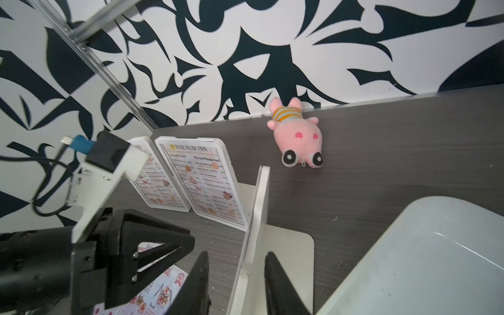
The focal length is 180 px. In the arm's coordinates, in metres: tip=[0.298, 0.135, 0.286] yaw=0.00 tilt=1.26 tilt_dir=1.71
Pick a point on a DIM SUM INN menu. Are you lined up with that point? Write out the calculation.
DIM SUM INN menu: pixel (198, 158)
Going straight down, the gripper lands at: (311, 312)
Error right in the picture ≈ -0.122 m
Error up in the picture ≈ 0.187 m
Picture right, in the arm's axes = (cos(yaw), sin(yaw)) = (cos(0.00), sin(0.00)) = (1.000, 0.000)
Picture up, in the arm's axes = (-sin(yaw), cos(yaw)) = (0.000, 1.000)
Move = error right * picture right + error up * picture up = -0.122 * (1.000, 0.000) + 0.187 * (0.000, 1.000) = (-0.122, 0.187) m
Goal = tip + move = (0.298, 0.135) + (-0.122, 0.187) = (0.176, 0.322) m
Distance to move = sqrt((-0.122)^2 + 0.187^2) = 0.223 m
Lined up (within 0.02 m)? 0.223 >= 0.02, so no
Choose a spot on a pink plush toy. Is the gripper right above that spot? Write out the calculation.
Pink plush toy: pixel (298, 136)
Going straight down, the gripper lands at: (311, 312)
Error right in the picture ≈ 0.053 m (as if seen from straight overhead; perspective puts the point's pixel left of the landing spot)
Error up in the picture ≈ 0.273 m
Picture right, in the arm's axes = (cos(yaw), sin(yaw)) = (cos(0.00), sin(0.00)) = (1.000, 0.000)
Picture up, in the arm's axes = (-sin(yaw), cos(yaw)) = (0.000, 1.000)
Move = error right * picture right + error up * picture up = 0.053 * (1.000, 0.000) + 0.273 * (0.000, 1.000) = (0.053, 0.273) m
Goal = tip + move = (0.298, 0.135) + (0.053, 0.273) = (0.351, 0.408) m
Distance to move = sqrt(0.053^2 + 0.273^2) = 0.278 m
Lined up (within 0.02 m)? 0.278 >= 0.02, so no
